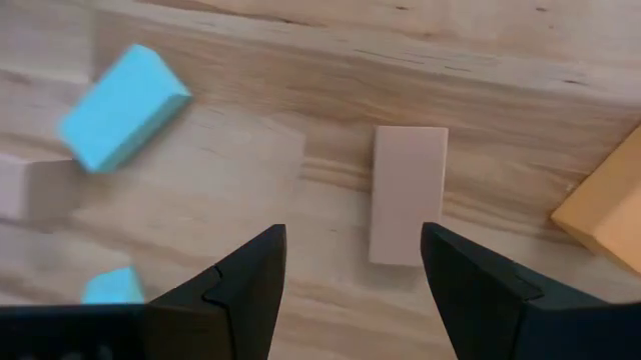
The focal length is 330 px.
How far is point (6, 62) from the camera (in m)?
0.177
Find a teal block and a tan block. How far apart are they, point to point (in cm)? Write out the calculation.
Teal block: at (122, 108), depth ≈ 15.4 cm
Tan block: at (410, 195), depth ≈ 15.4 cm
Difference in the image plane ≈ 14.3 cm
Depth difference = 15.4 - 15.4 = 0.0 cm
Distance = √(difference in the image plane² + depth difference²) = √(14.3² + 0.0²) = 14.3 cm
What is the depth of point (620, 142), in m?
0.138
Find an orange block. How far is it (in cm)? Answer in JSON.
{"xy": [606, 204], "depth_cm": 11.9}
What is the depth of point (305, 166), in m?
0.160
